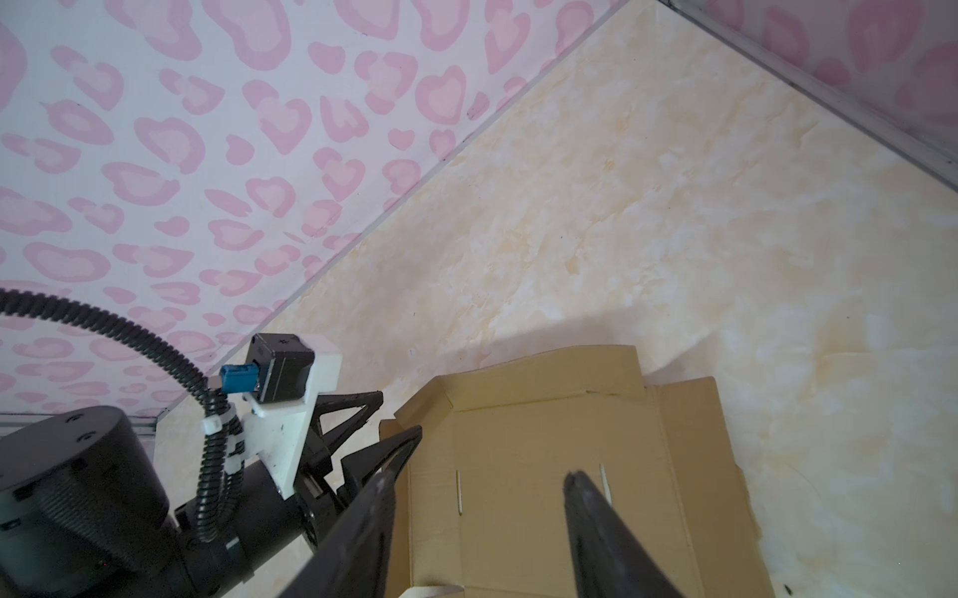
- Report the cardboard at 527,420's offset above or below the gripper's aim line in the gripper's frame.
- down by 16.5 cm
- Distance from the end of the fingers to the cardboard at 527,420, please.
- 25.6 cm
